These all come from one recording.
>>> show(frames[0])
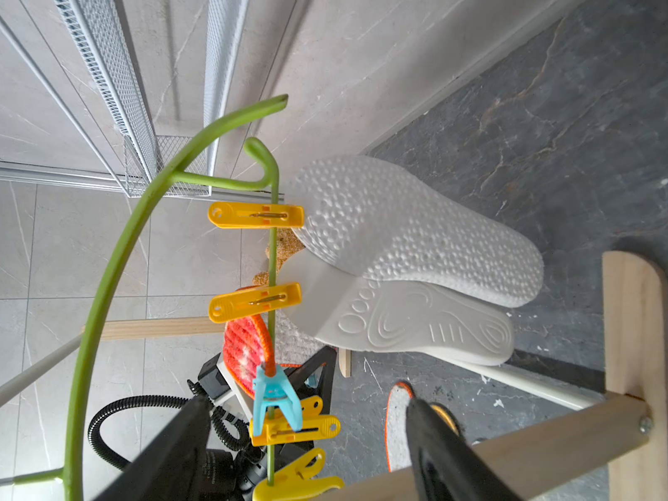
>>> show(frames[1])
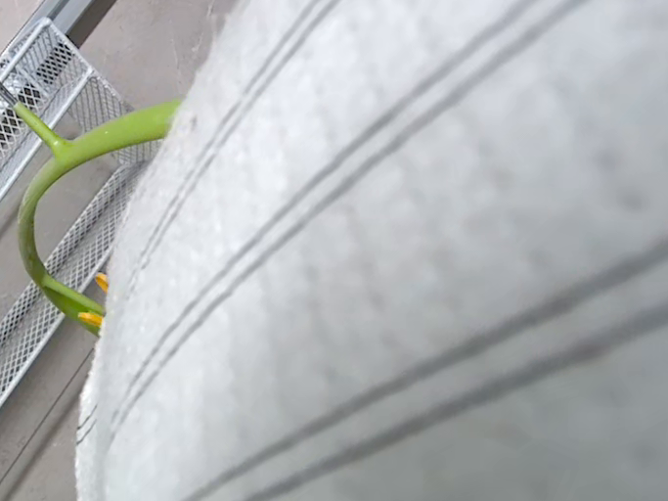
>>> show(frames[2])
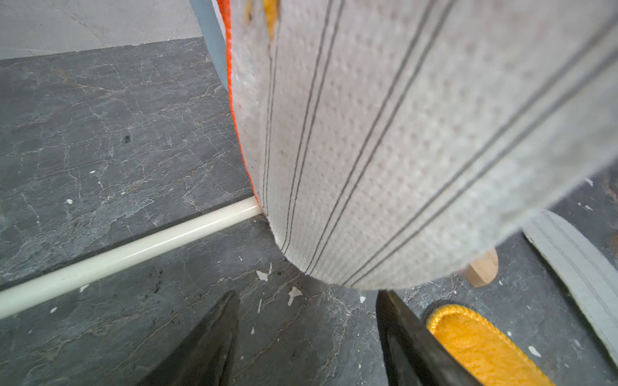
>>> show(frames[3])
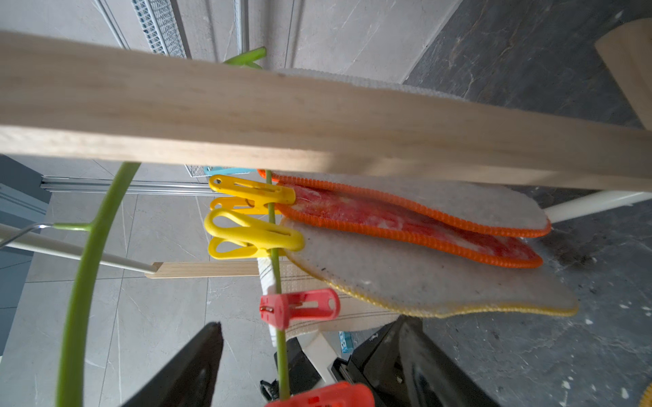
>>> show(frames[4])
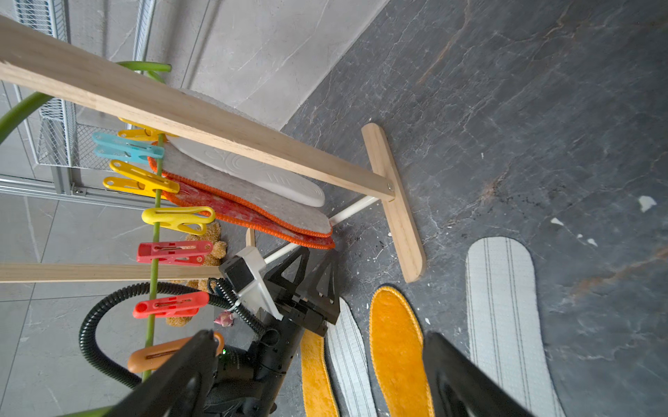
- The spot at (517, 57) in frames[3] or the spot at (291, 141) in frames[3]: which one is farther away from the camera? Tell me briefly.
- the spot at (517, 57) in frames[3]
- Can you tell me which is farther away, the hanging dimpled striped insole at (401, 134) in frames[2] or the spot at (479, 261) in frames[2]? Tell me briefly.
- That would be the spot at (479, 261) in frames[2].
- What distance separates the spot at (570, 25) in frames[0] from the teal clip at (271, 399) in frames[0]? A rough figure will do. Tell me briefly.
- Looks like 38 centimetres.
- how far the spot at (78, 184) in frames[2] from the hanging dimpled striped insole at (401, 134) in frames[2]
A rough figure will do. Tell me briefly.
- My estimate is 24 centimetres.
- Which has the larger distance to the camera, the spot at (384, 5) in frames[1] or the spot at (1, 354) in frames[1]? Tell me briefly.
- The spot at (1, 354) in frames[1] is deeper.
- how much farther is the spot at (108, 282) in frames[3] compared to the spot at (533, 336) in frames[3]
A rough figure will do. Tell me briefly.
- I'd say 47 centimetres.
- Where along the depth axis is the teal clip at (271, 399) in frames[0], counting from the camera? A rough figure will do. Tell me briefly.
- 16 centimetres from the camera.
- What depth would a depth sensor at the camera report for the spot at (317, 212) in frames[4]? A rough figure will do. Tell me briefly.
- It's about 36 centimetres away.
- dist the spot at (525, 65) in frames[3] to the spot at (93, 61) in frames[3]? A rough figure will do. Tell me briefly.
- The distance is about 35 centimetres.
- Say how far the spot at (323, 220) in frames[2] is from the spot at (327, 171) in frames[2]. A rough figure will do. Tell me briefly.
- My estimate is 2 centimetres.
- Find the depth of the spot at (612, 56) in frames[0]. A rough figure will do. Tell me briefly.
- The camera is 25 centimetres from the spot at (612, 56) in frames[0].
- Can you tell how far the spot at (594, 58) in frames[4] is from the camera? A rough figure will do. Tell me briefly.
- Around 20 centimetres.
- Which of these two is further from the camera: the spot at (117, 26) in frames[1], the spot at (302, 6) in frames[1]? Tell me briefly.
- The spot at (117, 26) in frames[1].
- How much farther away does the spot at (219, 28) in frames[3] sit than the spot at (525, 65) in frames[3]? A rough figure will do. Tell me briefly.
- Around 12 centimetres deeper.
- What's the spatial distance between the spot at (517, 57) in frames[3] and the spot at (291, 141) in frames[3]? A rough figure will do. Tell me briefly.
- 32 centimetres
